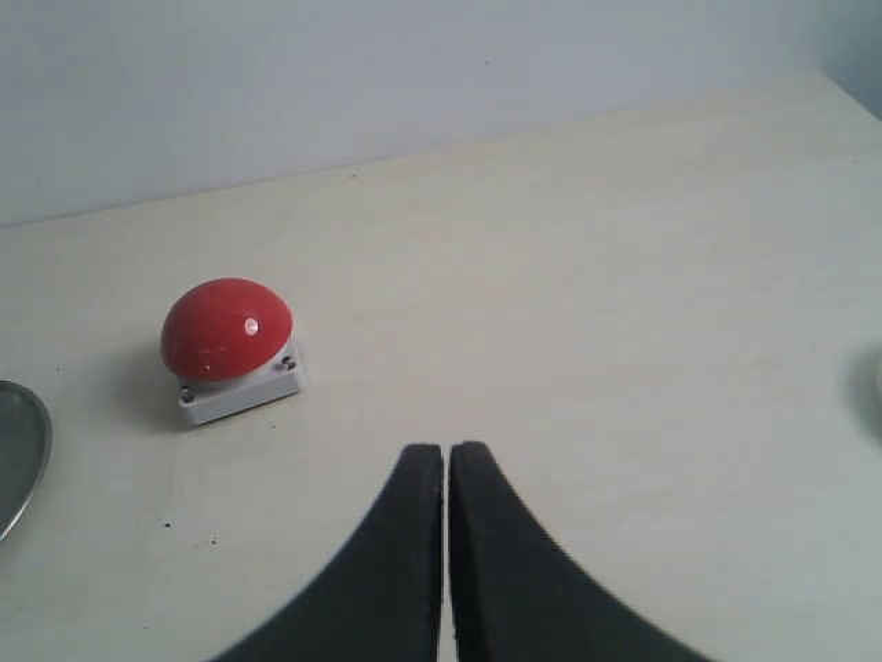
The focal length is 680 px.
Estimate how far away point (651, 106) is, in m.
0.698
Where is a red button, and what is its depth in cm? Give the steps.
Position in the image: (228, 324)
Endpoints: (163, 330), (291, 330)
Apparent span = 291 − 163 = 128 px
Real span ≈ 8.3 cm
Distance from the camera = focal length × real span / apparent span = 680 × 8.3 / 128 = 44.1 cm
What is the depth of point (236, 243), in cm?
63.0
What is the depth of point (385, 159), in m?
0.702
